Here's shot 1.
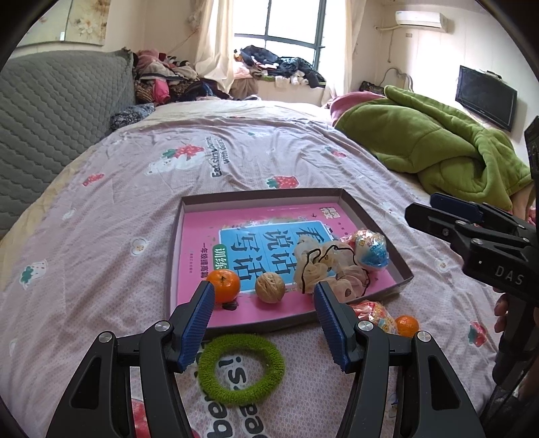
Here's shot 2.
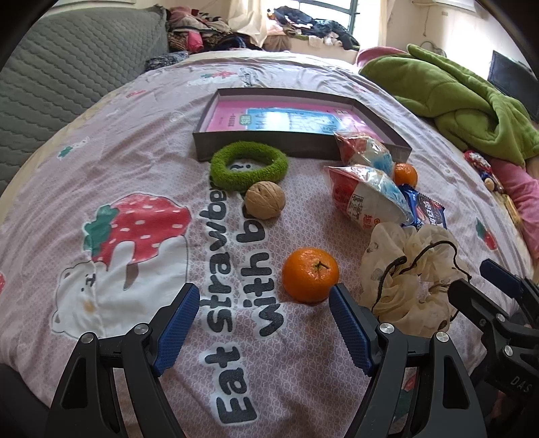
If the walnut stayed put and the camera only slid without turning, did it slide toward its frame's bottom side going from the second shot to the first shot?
no

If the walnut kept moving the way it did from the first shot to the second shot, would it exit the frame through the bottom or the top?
the top

